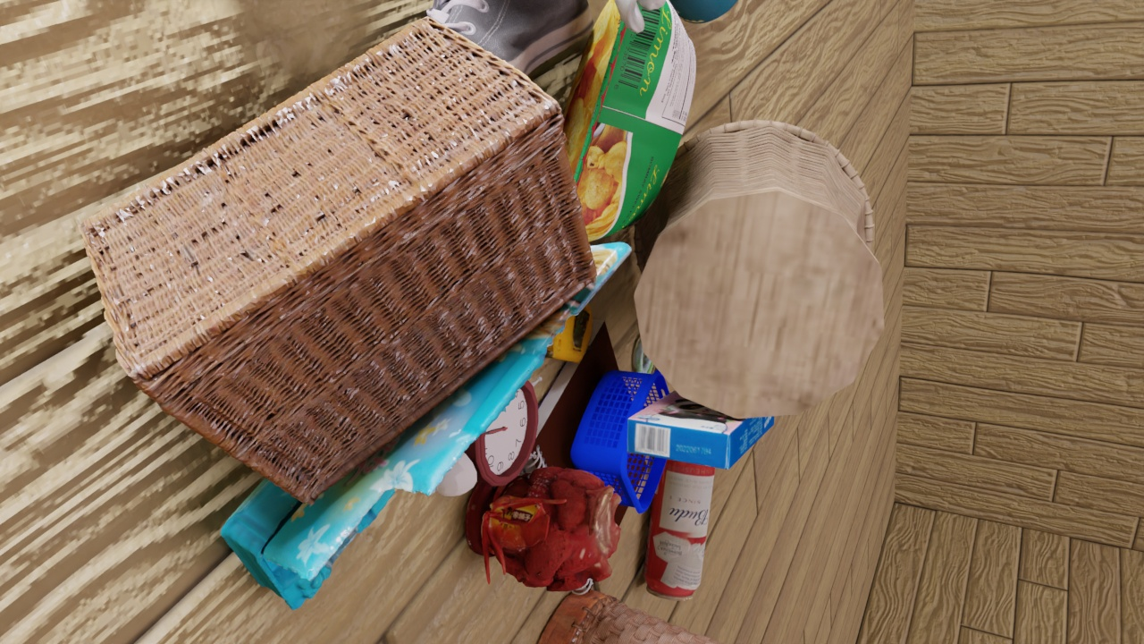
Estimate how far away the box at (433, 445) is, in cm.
44.3
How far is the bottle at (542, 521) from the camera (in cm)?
62.0
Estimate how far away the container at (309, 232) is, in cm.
37.2
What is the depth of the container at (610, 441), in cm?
74.5
